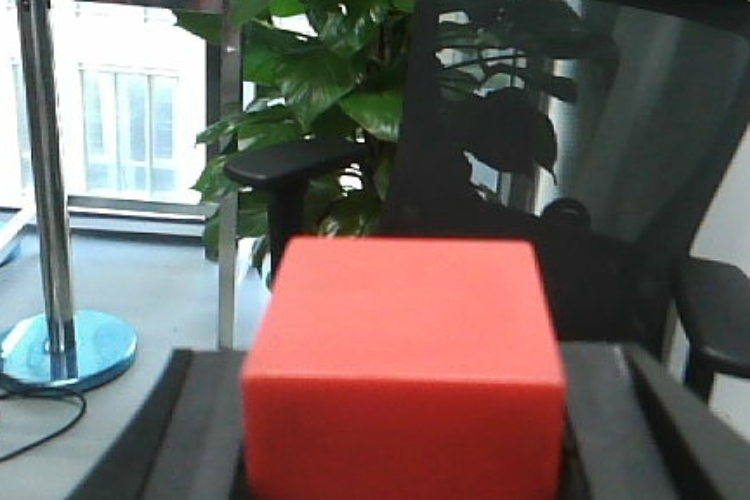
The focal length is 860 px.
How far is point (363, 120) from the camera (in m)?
1.434
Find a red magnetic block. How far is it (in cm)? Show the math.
Location: (403, 375)
Endpoints: (245, 426), (561, 426)
Apparent size = 561 - 245 = 316 px
Physical size ≈ 3.1 cm
Distance from the camera = focal length × physical size / apparent size = 860 × 3.1 / 316 = 8.4 cm
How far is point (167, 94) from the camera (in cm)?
239.4
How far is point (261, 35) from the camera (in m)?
1.721
